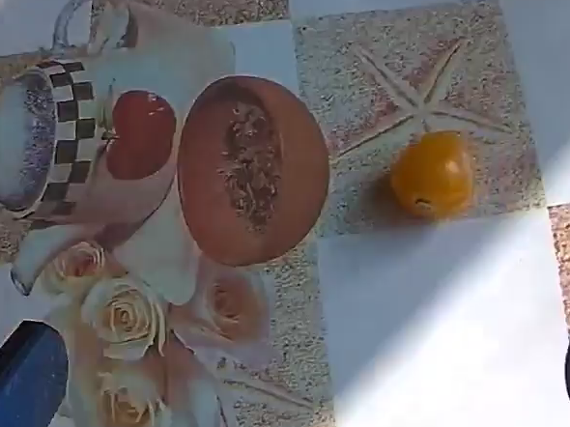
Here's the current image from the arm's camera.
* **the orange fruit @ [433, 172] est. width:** 0.021 metres
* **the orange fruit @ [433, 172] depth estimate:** 0.143 metres
